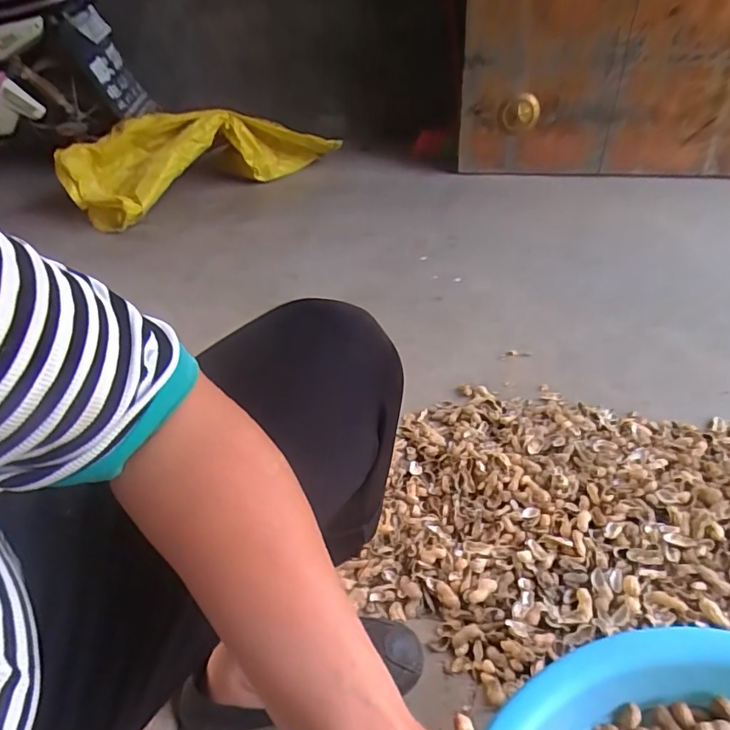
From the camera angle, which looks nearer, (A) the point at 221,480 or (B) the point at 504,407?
(A) the point at 221,480

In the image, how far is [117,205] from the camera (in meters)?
1.448

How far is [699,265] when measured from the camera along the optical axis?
1.074 meters

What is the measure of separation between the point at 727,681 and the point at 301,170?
5.515 ft

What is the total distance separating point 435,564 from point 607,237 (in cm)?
88.1

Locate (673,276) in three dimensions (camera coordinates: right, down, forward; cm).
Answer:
(64.5, -18.6, 105.4)

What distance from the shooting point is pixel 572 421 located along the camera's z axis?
77.0cm

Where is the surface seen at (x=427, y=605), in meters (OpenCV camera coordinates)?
(0.075, 0.290, 0.608)

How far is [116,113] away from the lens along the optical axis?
1.768 m

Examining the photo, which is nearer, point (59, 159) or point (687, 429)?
point (687, 429)

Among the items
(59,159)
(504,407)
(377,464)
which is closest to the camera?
(377,464)

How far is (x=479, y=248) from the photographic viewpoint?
1246 mm

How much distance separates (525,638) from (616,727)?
5.19 inches

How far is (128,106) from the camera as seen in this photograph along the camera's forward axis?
5.969 feet

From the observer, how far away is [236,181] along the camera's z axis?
178.9 cm

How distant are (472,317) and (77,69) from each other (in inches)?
63.72

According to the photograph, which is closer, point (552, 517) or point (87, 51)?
point (552, 517)

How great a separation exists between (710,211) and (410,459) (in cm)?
101.1

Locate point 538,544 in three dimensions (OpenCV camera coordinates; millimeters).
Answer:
(215, 223, 625)

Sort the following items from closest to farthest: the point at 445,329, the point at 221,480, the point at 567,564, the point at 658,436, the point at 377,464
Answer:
the point at 221,480 → the point at 377,464 → the point at 567,564 → the point at 658,436 → the point at 445,329

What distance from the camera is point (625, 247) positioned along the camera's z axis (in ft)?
3.718

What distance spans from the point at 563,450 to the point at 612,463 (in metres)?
0.064

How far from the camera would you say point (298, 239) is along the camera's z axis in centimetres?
140.0
